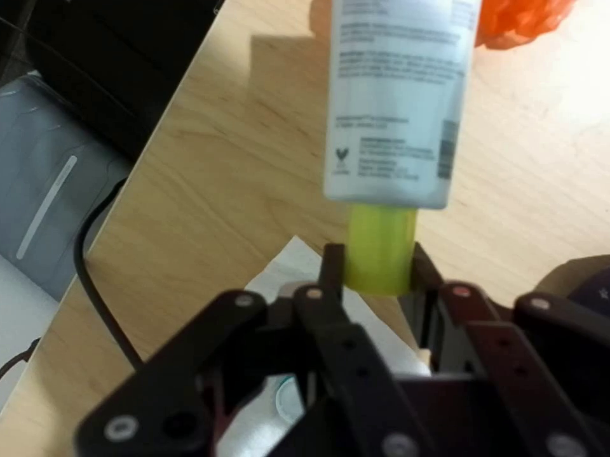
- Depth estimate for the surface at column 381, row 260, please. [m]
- 0.154 m.
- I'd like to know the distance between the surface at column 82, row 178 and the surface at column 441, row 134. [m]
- 0.886 m.
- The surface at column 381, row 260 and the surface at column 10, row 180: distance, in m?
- 0.981 m.
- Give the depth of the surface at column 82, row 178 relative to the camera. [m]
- 0.892 m.
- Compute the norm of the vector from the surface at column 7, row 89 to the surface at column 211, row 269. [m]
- 0.881 m.
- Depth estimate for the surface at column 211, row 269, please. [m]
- 0.289 m.
